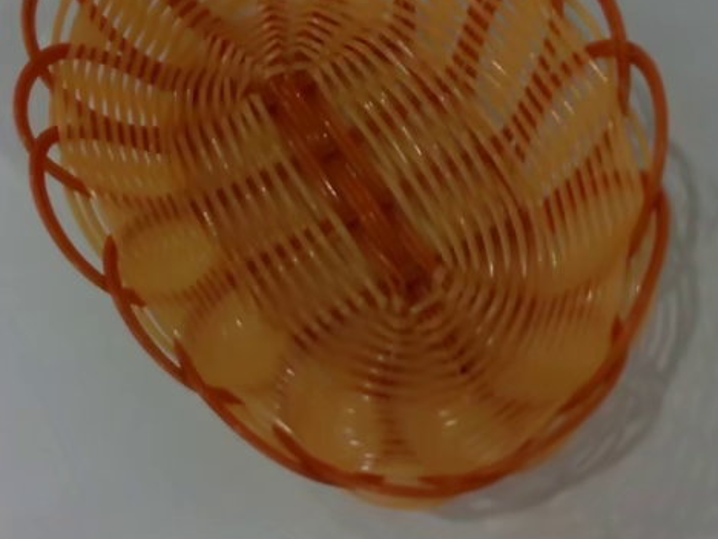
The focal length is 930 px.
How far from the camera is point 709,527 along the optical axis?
9.18 inches

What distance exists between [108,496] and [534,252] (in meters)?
0.133

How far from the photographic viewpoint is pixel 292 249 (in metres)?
0.249

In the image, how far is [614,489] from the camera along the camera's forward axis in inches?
9.42

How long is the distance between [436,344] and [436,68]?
0.255 feet

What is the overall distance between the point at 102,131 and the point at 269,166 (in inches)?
1.77

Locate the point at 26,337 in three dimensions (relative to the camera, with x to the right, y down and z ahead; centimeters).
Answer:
(-9.8, 2.0, 27.6)

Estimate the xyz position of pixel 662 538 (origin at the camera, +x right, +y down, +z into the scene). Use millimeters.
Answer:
(76, 67, 234)

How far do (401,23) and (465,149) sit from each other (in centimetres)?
4.2

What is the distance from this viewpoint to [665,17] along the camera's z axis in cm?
28.7

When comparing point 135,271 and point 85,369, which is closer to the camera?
point 135,271

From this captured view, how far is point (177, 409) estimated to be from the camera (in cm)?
26.2

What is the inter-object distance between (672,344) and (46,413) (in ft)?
0.576

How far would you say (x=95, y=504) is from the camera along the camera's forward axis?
25.5 cm

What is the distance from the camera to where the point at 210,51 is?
0.882 feet

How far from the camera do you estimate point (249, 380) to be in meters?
0.228

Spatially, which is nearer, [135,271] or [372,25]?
[135,271]

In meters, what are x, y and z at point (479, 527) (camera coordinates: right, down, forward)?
(0.031, 0.067, 0.240)

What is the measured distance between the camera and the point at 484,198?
0.810 ft

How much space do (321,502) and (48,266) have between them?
11.1cm
